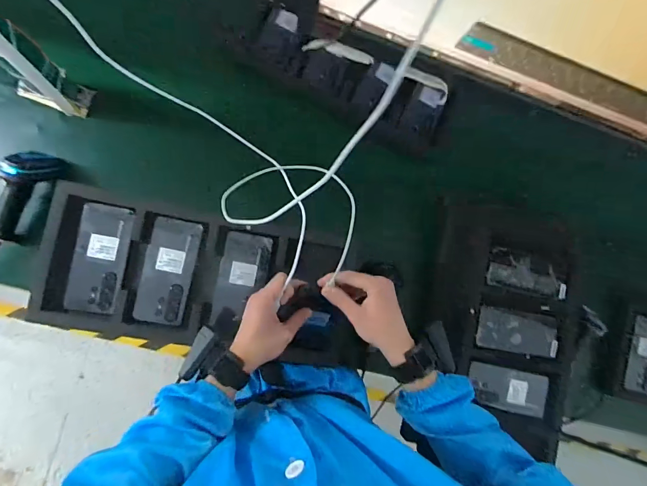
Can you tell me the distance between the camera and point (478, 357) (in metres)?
0.644

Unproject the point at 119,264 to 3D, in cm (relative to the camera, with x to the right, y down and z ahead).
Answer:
(-32.4, 3.4, 58.0)

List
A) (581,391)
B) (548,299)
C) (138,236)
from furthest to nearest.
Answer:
(581,391) > (548,299) > (138,236)

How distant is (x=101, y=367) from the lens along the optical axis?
4.292 ft

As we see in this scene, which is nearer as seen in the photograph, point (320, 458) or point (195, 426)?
point (320, 458)

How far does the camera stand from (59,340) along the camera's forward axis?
1.306 metres

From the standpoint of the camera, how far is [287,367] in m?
0.589

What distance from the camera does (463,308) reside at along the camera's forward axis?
64.9 centimetres

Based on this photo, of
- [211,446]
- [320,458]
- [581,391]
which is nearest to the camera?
[320,458]

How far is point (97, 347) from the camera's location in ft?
4.325

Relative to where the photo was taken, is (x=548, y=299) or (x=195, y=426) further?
(x=548, y=299)

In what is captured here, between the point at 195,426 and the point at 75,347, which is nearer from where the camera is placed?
the point at 195,426

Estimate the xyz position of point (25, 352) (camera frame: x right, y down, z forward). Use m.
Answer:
(-1.045, 0.385, 1.284)

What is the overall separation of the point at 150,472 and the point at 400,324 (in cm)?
31.8

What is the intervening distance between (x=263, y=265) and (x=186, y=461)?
11.99 inches

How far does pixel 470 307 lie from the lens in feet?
2.116

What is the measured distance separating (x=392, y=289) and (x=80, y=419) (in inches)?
53.17

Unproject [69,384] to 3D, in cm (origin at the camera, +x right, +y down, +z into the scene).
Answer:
(-89.7, 49.9, 129.3)

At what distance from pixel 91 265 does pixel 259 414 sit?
1.156 feet

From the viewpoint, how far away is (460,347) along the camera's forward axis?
2.142ft

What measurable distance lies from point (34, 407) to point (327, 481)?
1.432 meters

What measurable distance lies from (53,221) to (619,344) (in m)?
1.062

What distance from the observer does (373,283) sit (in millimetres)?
482
